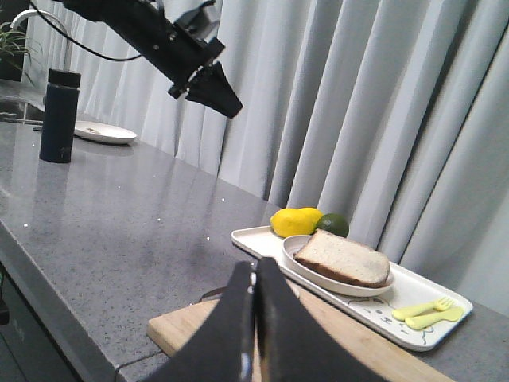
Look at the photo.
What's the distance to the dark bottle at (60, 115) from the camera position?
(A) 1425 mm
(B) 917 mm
B
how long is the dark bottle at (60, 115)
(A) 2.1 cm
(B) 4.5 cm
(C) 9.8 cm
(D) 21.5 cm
D
